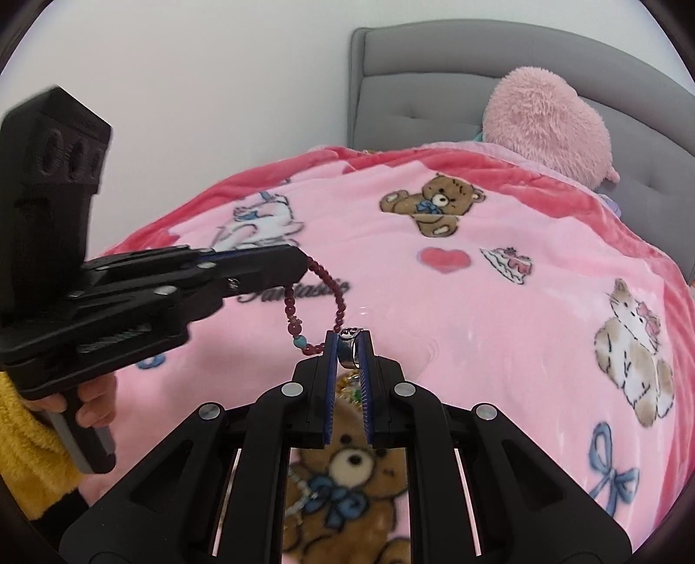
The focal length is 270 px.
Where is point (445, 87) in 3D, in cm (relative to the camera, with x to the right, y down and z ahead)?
(35.3, -66.2, 72.7)

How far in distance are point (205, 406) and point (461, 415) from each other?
0.253 feet

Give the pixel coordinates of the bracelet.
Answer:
(314, 304)

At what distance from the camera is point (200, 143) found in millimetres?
727

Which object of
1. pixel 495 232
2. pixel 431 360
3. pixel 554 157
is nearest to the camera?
pixel 431 360

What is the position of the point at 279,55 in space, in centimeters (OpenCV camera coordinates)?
(-25.0, -82.8, 73.6)

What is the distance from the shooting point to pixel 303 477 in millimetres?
188

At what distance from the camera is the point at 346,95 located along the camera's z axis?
1.013m

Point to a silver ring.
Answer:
(350, 352)

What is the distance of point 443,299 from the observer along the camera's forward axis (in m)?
0.337

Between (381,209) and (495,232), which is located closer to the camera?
(495,232)

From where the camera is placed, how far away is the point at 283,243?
455 mm

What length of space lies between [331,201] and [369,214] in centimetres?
10.0

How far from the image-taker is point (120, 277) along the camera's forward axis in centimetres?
9.6

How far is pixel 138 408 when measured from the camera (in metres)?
0.228

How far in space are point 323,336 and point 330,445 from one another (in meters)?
0.135

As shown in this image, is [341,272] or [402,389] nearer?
[402,389]

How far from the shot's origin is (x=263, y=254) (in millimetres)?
117

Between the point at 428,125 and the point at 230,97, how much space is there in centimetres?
70.3
